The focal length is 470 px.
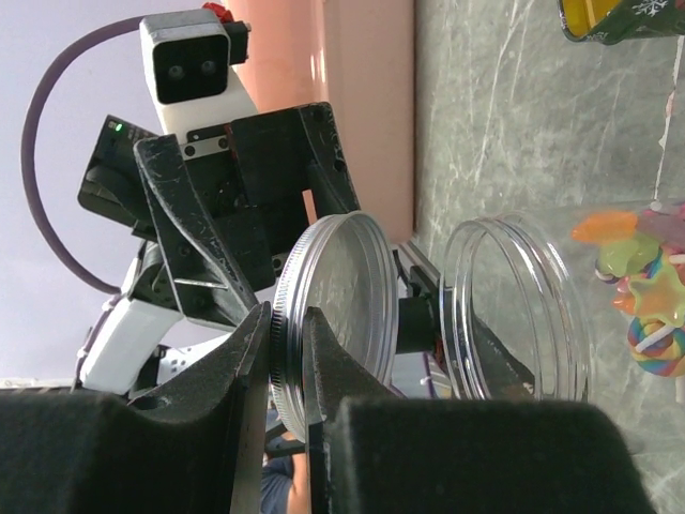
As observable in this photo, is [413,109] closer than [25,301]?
Yes

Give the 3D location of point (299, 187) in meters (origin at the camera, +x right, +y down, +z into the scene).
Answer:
(-0.026, -0.041, 0.277)

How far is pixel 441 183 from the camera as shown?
0.501 m

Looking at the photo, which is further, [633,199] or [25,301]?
[25,301]

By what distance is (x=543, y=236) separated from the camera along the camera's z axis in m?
0.146

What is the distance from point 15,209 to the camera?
0.757 metres

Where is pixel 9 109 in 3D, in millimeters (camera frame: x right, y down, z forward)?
(-527, -233, 689)

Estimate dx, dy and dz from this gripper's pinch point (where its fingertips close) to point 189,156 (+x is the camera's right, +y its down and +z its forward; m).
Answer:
(-0.070, -0.075, 0.109)

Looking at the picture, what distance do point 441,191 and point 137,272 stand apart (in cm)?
31.5

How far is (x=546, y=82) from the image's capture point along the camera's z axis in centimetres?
29.1

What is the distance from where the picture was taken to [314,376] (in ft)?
0.285

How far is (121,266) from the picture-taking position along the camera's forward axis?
80.4cm

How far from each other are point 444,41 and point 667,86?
284 millimetres

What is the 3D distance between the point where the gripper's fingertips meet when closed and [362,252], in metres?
0.044

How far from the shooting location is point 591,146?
0.833 feet

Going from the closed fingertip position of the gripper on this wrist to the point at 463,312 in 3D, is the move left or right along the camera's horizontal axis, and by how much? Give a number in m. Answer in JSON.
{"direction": "right", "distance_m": 0.071}

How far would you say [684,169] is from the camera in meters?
0.198

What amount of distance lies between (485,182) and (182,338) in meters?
0.594

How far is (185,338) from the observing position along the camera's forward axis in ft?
2.576

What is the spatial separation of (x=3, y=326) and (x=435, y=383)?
82.2cm

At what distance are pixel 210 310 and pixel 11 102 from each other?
0.680m

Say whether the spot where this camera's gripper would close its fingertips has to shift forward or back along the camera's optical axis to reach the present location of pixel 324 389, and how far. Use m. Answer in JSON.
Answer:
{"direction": "back", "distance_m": 0.069}

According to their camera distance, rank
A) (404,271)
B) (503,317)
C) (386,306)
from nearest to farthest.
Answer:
(386,306) < (503,317) < (404,271)

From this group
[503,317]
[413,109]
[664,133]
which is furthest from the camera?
[413,109]

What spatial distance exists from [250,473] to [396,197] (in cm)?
51.9

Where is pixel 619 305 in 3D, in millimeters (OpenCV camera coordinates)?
(111, 20, 194)

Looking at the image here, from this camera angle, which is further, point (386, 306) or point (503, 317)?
point (503, 317)
